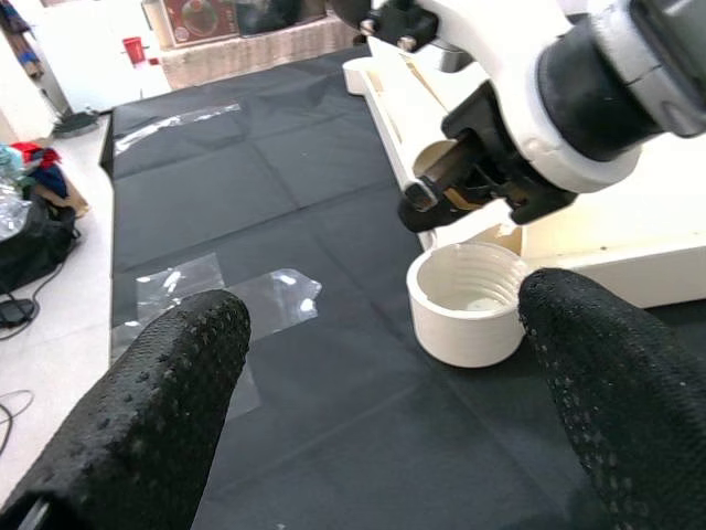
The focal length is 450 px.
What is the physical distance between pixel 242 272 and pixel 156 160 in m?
0.289

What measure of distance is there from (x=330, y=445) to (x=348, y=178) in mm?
280

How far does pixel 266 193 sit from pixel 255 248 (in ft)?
0.307

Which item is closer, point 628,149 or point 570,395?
point 570,395

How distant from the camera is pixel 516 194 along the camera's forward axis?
18.9 cm

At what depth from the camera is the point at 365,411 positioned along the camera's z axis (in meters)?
0.219

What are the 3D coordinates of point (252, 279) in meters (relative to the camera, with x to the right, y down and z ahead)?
(-0.076, 0.011, 0.321)

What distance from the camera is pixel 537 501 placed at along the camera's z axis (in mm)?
176

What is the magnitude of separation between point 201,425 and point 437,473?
0.144m

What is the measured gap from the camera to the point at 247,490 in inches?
7.63

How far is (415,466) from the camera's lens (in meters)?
0.193

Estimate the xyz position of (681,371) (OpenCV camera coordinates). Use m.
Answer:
(0.045, 0.015, 0.063)

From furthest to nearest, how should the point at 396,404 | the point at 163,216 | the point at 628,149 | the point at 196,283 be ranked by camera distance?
1. the point at 163,216
2. the point at 196,283
3. the point at 396,404
4. the point at 628,149

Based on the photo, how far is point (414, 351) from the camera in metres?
0.246

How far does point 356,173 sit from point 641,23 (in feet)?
1.051

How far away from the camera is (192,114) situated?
2.152 feet

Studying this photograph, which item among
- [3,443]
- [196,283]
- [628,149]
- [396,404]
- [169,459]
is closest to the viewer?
[169,459]

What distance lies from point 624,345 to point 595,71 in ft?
0.351

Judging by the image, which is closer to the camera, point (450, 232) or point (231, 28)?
point (450, 232)

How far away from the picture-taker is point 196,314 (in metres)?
0.081

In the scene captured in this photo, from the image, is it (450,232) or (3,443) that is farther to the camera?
(3,443)

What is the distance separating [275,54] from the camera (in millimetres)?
1286

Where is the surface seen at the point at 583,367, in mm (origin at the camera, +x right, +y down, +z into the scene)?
(39, 18, 78)
